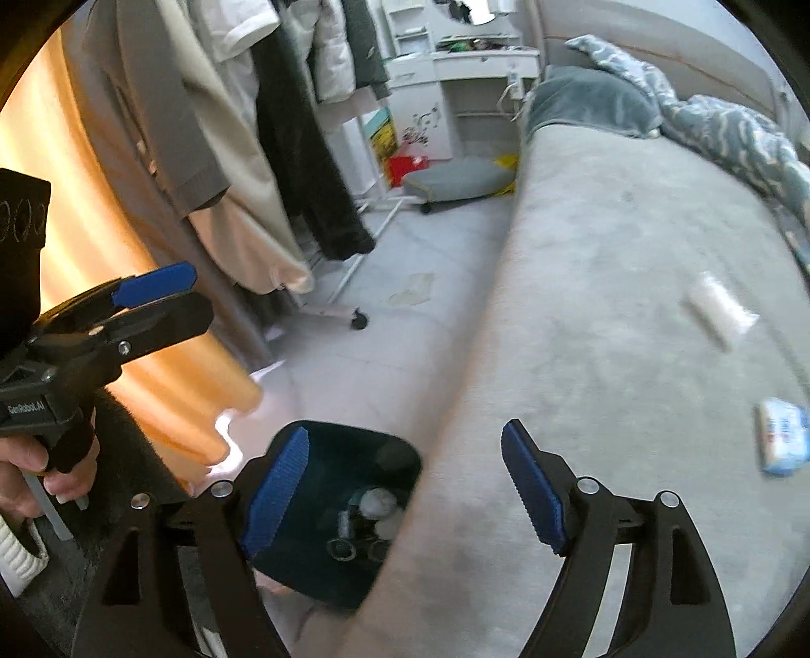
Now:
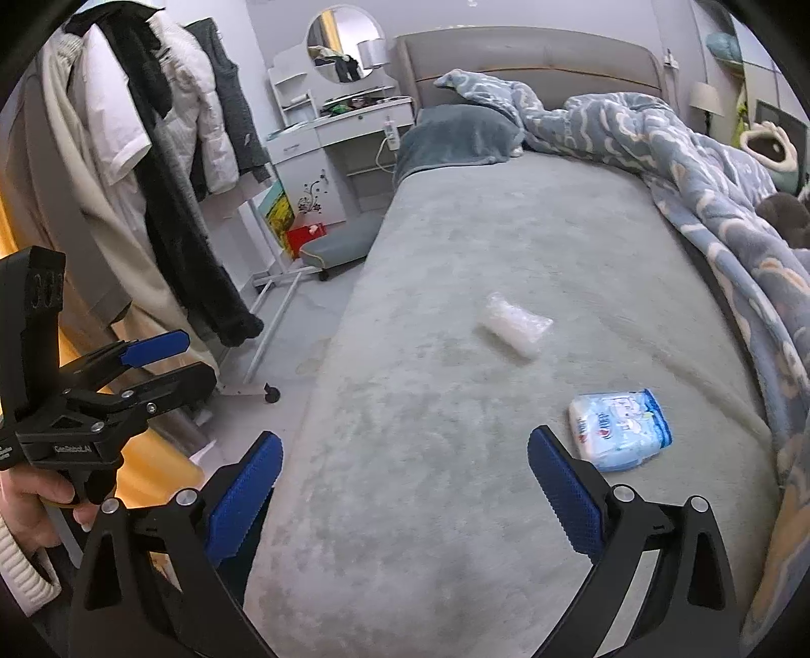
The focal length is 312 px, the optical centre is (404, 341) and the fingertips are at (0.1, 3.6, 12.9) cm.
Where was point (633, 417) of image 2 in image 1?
[798, 428]
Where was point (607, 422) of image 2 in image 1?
[787, 428]
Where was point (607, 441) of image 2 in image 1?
[785, 444]
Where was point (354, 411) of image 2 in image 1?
[577, 364]
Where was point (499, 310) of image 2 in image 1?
[715, 290]
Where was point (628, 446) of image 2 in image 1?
[794, 453]
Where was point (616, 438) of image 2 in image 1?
[790, 444]
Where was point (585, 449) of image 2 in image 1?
[772, 449]
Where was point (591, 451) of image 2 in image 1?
[776, 452]
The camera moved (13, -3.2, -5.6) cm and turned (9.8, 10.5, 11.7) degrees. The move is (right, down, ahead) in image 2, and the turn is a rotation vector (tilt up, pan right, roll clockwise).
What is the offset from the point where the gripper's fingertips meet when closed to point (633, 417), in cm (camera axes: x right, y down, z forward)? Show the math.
In image 1: (798, 428)
Lens distortion: too large to triangulate
Estimated depth ≈ 17.0 cm
Right of the camera ≈ 16.1 cm
Down from the camera ≈ 5.4 cm
Offset = (right, down, depth) - fingertips = (16.1, 5.4, 17.0) - (0.1, 3.6, 12.9) = (16.0, 1.8, 4.1) cm
Between the fingers? no
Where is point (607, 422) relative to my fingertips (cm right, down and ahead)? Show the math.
In image 1: (787, 428)
Lens distortion: too large to triangulate
Estimated depth ≈ 17.4 cm
Right of the camera ≈ 13.9 cm
Down from the camera ≈ 5.6 cm
Offset = (right, down, depth) - fingertips = (13.9, 5.6, 17.4) - (0.1, 3.6, 12.9) = (13.8, 2.0, 4.5) cm
Between the fingers? no
